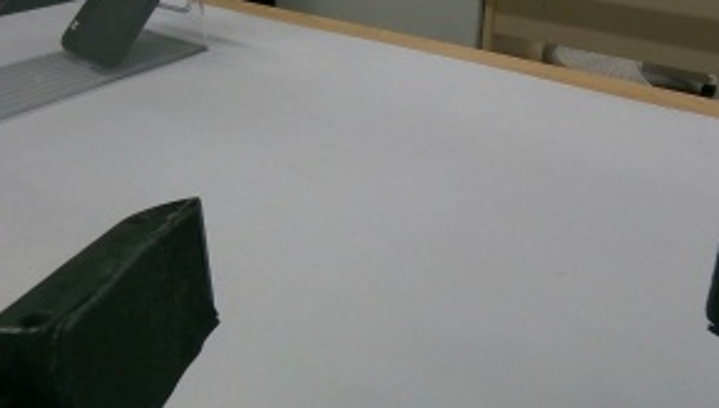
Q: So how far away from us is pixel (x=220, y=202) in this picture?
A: approx. 28.8cm
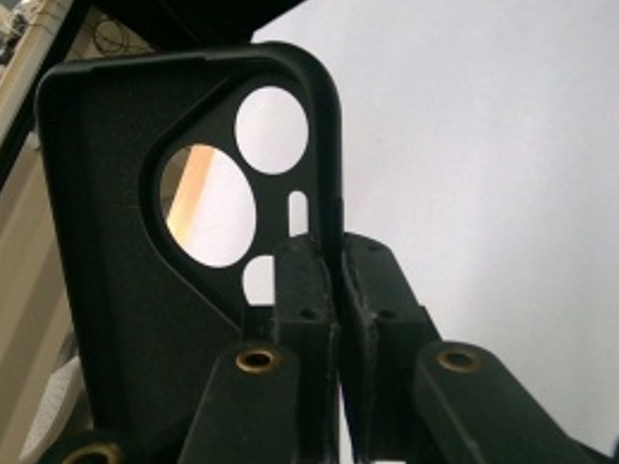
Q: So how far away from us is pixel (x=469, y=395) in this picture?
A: approx. 6.5cm
